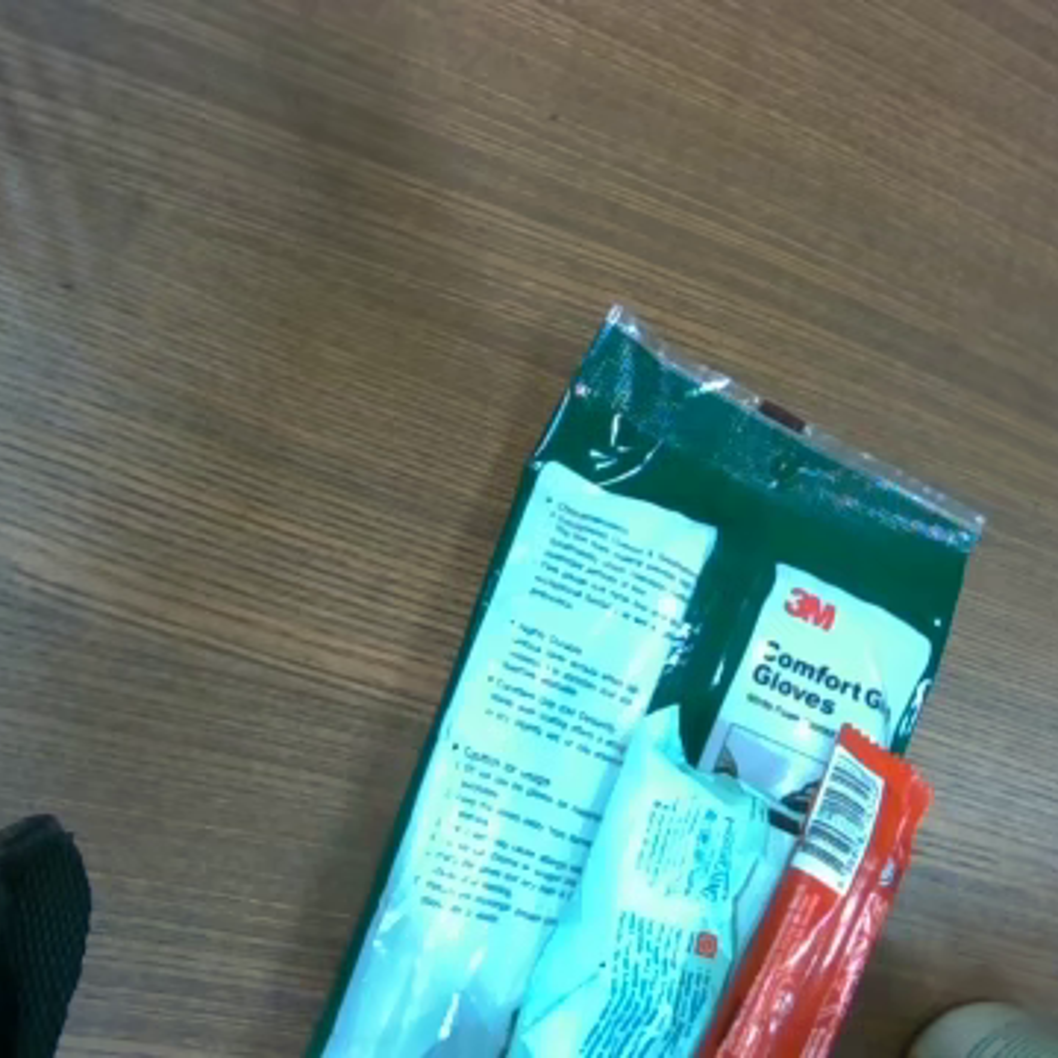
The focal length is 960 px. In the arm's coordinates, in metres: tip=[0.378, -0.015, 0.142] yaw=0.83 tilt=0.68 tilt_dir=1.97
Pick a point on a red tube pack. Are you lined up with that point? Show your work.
Red tube pack: at (806, 956)
Spot straight below the gripper: (385, 754)
Error right in the picture ≈ 0.091 m
Error up in the picture ≈ -0.043 m
Picture right, in the arm's axes = (cos(yaw), sin(yaw)) = (cos(0.83), sin(0.83)) = (0.675, 0.738)
Picture up, in the arm's axes = (-sin(yaw), cos(yaw)) = (-0.738, 0.675)
Move = error right * picture right + error up * picture up = 0.091 * (0.675, 0.738) + (-0.043) * (-0.738, 0.675) = (0.093, 0.038) m
Goal = tip + move = (0.378, -0.015) + (0.093, 0.038) = (0.471, 0.023) m
Length of the move = sqrt(0.093^2 + 0.038^2) = 0.100 m
Lined up (within 0.02 m)? 0.100 >= 0.02, so no
